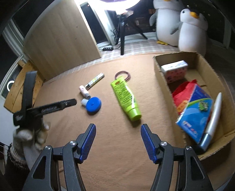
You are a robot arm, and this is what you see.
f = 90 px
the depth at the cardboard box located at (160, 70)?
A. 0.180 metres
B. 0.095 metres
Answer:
A
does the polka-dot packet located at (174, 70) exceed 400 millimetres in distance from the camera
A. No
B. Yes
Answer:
A
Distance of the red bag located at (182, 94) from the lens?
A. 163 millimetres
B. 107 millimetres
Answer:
A
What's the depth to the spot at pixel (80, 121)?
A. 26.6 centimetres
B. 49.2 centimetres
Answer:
A
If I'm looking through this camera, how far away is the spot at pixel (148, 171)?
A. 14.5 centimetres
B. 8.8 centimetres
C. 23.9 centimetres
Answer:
A
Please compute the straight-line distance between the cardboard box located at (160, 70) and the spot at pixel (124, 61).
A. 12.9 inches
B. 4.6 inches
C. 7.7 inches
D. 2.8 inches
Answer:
C
